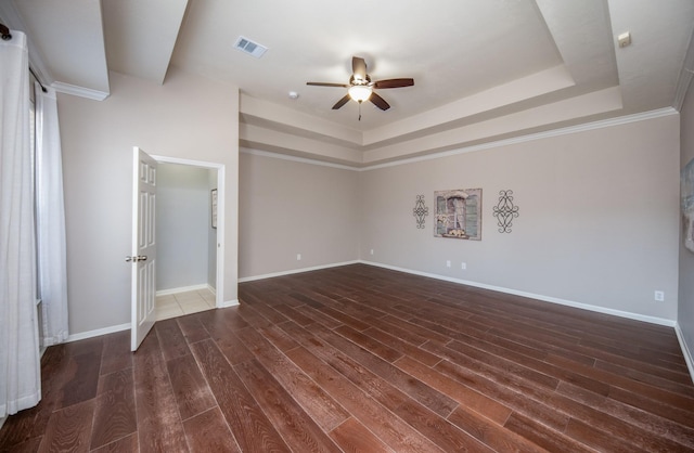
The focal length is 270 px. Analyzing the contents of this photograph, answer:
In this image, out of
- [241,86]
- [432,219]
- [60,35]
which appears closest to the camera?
[60,35]

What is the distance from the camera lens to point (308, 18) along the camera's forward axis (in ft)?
8.55

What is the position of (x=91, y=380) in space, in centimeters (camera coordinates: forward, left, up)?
(229, 215, -130)

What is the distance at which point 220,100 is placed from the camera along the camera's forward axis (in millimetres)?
3859

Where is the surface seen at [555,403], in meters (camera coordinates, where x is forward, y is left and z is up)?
(2.03, -1.55, -1.32)

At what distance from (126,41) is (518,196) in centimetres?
558

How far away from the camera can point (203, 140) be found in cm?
374

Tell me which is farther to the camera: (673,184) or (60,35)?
(673,184)

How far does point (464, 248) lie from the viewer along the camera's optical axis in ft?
17.7

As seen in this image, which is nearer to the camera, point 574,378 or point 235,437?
point 235,437

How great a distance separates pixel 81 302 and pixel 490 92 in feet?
19.2

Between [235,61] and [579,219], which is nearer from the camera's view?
[235,61]

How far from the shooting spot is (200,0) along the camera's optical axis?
239 centimetres

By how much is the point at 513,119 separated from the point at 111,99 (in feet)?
17.9

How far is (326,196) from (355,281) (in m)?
2.37

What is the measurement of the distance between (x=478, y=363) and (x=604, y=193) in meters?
3.26

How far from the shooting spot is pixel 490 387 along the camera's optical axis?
7.27 ft

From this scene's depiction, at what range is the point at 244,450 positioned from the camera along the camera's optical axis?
1.63 m

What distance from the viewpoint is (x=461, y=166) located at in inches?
213

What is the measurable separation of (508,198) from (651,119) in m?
1.90

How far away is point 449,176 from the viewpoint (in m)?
5.61

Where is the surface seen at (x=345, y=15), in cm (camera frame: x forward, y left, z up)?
(255, 2, 197)

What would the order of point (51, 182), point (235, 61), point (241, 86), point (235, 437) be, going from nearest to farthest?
point (235, 437), point (51, 182), point (235, 61), point (241, 86)
